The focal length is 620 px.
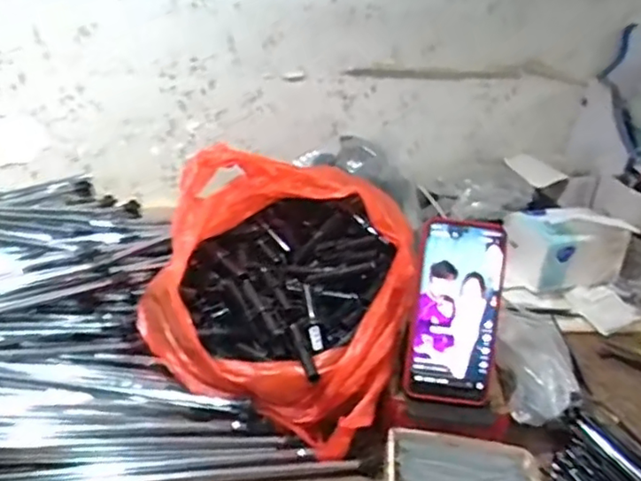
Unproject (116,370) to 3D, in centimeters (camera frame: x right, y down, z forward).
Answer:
(-19.5, 12.5, 59.7)

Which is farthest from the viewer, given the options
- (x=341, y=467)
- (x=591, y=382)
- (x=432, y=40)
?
(x=432, y=40)

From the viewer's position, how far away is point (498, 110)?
0.92 metres

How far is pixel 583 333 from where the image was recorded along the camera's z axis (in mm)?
775

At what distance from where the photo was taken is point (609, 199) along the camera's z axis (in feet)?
2.97

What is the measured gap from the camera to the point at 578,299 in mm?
832

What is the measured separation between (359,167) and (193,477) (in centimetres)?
44.3

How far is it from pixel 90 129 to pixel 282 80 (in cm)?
25.7

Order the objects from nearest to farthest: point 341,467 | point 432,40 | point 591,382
point 341,467, point 591,382, point 432,40

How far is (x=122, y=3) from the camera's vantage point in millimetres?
726

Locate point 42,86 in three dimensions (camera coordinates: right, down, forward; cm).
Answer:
(-33.6, -18.6, 75.2)

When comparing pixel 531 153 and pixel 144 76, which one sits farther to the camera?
pixel 531 153

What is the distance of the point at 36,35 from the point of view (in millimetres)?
722

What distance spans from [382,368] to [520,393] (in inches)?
5.50

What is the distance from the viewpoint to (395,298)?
580 mm

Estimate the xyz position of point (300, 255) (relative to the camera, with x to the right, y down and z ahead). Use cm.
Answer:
(-2.2, 1.7, 69.6)

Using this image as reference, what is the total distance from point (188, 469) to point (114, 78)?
18.83 inches

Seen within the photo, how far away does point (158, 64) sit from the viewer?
0.77 meters

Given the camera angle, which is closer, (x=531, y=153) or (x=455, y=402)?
(x=455, y=402)

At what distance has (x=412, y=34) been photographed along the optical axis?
86.2 cm

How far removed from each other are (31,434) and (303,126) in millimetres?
526

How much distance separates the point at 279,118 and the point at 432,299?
398 mm

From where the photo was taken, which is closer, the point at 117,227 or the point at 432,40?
the point at 117,227
